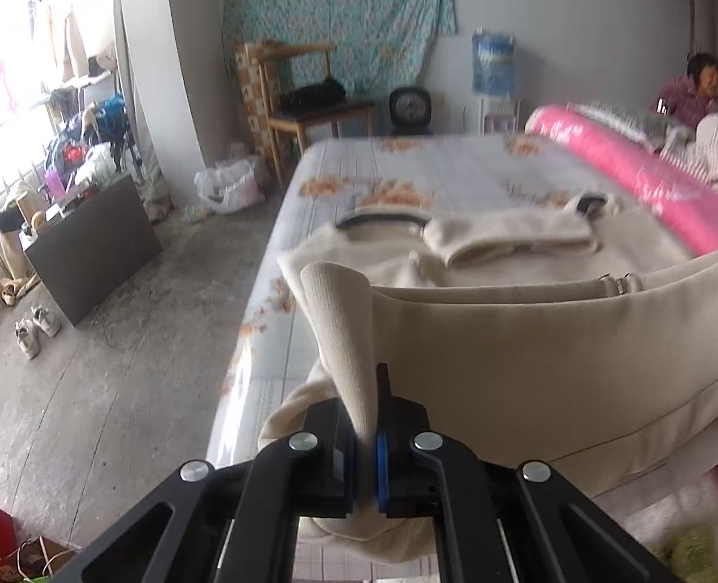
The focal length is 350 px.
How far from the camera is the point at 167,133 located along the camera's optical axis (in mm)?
1443

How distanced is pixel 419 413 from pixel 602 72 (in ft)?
8.715

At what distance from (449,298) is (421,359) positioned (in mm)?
37

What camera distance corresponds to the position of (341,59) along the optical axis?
1.708 meters

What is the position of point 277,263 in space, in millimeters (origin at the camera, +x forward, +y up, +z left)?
(399, 32, 95)

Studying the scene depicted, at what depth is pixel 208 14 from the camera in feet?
4.389

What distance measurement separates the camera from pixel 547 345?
150mm

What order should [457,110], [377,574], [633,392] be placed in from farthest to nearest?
[457,110] → [377,574] → [633,392]

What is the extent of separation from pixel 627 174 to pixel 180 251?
5.136 feet

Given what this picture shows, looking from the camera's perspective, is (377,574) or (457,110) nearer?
(377,574)

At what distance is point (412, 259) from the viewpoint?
1.094 feet

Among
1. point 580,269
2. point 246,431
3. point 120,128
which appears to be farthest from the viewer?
point 120,128

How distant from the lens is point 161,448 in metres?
0.713

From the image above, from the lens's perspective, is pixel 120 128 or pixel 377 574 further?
pixel 120 128

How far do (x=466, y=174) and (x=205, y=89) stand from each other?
5.191ft

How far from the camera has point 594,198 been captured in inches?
15.61

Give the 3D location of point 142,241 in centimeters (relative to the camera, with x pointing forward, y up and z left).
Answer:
(127.4, 21.1, 92.6)

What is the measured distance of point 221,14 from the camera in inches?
57.61

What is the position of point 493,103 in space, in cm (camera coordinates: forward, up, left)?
(166.3, 106.2, -75.6)

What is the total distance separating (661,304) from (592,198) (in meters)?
0.320

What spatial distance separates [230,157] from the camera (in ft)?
5.678

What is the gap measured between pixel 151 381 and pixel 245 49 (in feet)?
5.465

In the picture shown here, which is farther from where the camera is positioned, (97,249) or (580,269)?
(97,249)
